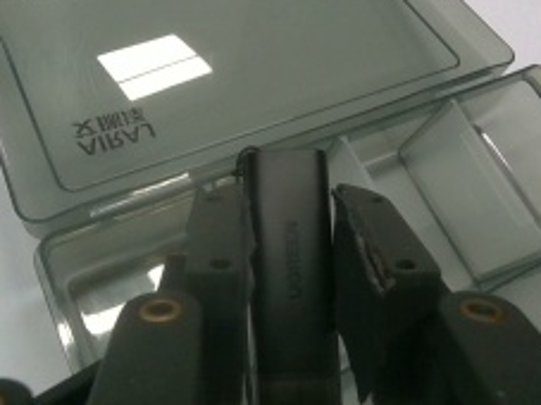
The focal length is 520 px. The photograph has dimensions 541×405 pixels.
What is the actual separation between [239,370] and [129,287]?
0.10 metres

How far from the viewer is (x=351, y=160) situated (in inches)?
6.58

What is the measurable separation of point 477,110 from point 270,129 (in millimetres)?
102

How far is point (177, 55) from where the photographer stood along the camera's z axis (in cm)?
21.4

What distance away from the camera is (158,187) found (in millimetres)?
148

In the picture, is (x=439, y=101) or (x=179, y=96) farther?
(x=179, y=96)

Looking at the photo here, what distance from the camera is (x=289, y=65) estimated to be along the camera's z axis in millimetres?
227

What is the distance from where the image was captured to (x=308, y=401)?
88 millimetres

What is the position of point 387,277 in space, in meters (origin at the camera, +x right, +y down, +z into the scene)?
(0.017, 0.011, 0.076)

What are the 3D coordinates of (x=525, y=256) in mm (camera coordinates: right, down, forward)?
(86, 18, 180)

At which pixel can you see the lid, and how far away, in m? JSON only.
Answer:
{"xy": [210, 44], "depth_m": 0.221}

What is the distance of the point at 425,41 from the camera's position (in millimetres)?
253

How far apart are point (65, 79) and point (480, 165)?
157 mm

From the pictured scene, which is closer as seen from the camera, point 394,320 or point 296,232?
point 394,320

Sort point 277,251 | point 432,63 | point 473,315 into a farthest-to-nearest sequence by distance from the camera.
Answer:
point 432,63
point 277,251
point 473,315

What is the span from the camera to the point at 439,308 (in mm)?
73

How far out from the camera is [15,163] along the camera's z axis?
0.18 meters

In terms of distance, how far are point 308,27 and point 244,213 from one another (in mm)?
168
